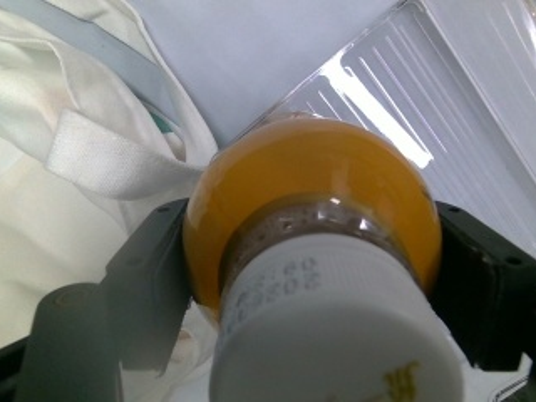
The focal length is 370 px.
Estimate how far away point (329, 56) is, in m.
0.233
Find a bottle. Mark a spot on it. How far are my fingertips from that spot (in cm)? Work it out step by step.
Where the fingertips would meet: at (299, 221), depth ≈ 11.2 cm
Bottle: at (312, 233), depth ≈ 6.6 cm
Forward = object depth - fingertip depth = 6.6 - 11.2 = -4.6 cm
Right of the fingertips ≈ -0.1 cm
Down from the fingertips ≈ -0.1 cm
Straight-line distance = √(forward² + right² + down²) = √((-4.6)² + (-0.1)² + (-0.1)²) = 4.6 cm
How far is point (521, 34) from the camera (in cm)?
23.0
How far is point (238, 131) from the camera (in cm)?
24.6
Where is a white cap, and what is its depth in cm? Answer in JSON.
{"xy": [334, 335], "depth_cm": 5.1}
